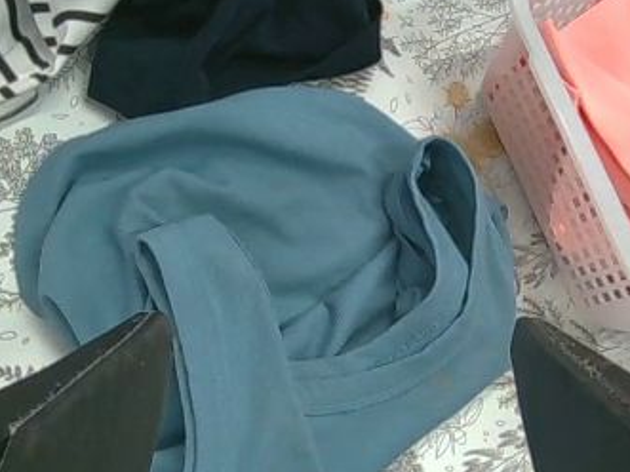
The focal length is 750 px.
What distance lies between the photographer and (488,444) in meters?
0.46

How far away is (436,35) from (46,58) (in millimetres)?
277

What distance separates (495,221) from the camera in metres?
0.47

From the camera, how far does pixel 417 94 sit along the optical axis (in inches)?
20.53

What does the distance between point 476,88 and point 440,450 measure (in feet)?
0.85

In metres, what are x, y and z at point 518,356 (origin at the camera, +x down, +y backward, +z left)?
(0.024, -0.144, -0.040)

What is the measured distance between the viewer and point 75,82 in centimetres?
43.2

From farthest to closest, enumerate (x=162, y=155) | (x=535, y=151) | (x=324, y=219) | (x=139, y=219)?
(x=535, y=151) → (x=324, y=219) → (x=162, y=155) → (x=139, y=219)

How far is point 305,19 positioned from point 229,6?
0.08m

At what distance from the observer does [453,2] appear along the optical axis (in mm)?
559

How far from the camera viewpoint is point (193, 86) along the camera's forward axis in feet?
1.33

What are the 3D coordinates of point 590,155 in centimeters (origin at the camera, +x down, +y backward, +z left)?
(-4.6, -41.9, -15.7)

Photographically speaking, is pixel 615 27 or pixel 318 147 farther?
pixel 615 27

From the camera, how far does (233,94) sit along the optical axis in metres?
0.46

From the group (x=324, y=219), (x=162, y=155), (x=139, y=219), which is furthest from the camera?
(x=324, y=219)

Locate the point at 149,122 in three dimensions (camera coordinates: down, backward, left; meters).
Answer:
(-0.060, -0.403, 0.088)

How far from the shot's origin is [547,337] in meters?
0.13

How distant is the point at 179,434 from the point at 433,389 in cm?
14.9

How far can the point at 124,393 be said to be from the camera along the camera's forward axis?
0.406 feet

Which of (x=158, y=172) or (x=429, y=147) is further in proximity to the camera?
(x=429, y=147)

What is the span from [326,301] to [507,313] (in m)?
0.11

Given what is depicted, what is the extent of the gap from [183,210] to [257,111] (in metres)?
0.07

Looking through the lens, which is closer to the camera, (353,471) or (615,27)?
(353,471)
